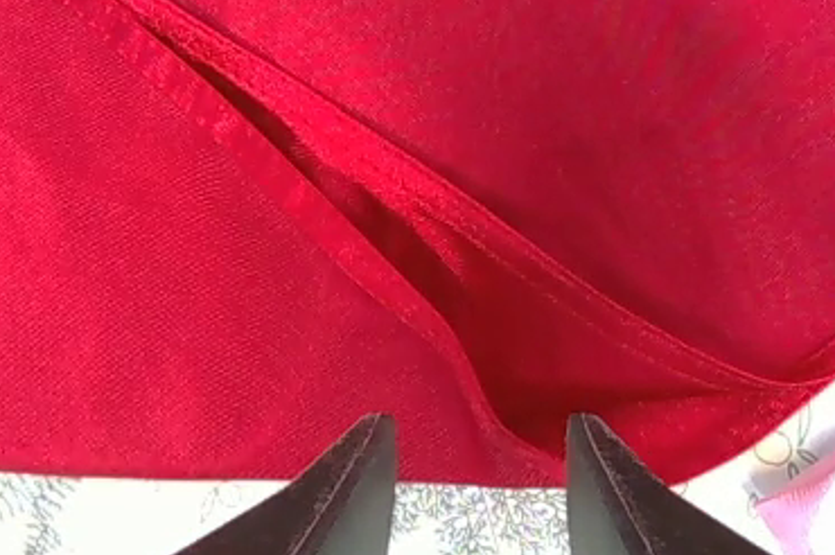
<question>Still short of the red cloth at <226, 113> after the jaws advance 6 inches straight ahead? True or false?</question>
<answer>False.</answer>
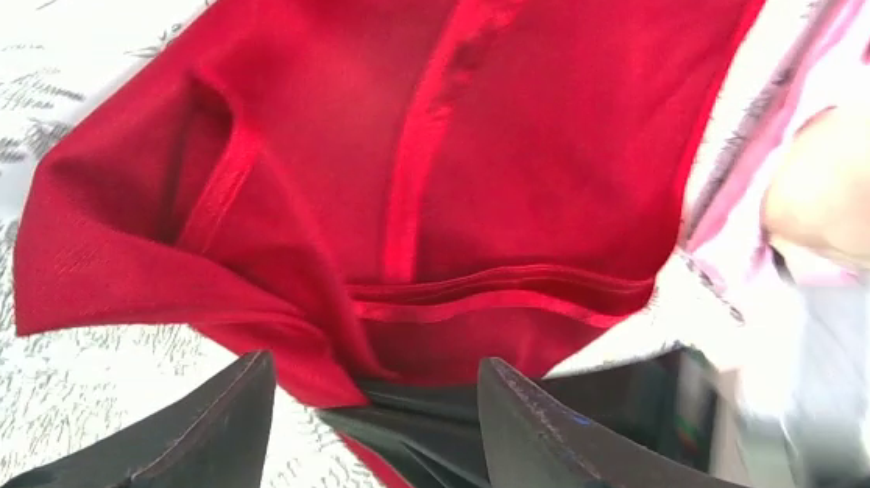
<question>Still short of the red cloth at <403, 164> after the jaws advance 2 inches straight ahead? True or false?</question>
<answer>True.</answer>
